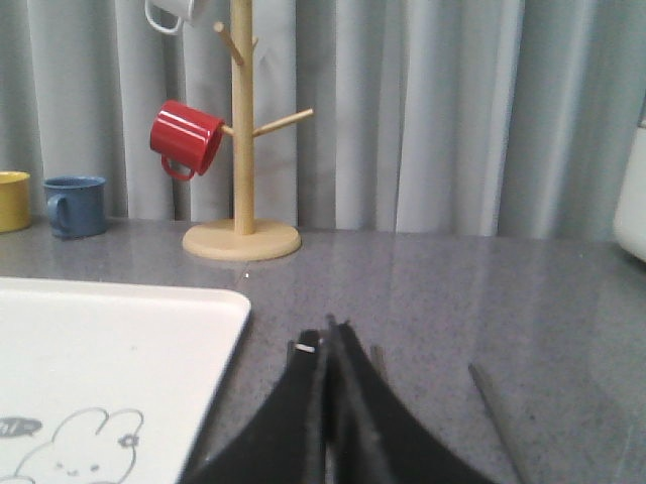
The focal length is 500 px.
Operator: Check the photo: how much farther is the point at (x=347, y=51) than the point at (x=236, y=401)?
Robot: 0.331 m
Operator: Distance from the point at (x=456, y=365) to the point at (x=236, y=401)?
Robot: 0.168 m
Operator: In three-dimensional space, how far apart are the point at (x=620, y=426) and the point at (x=127, y=97)?
Robot: 0.657 m
Operator: How far is it from the point at (x=63, y=33) over to the point at (x=347, y=51)?
Robot: 0.382 m
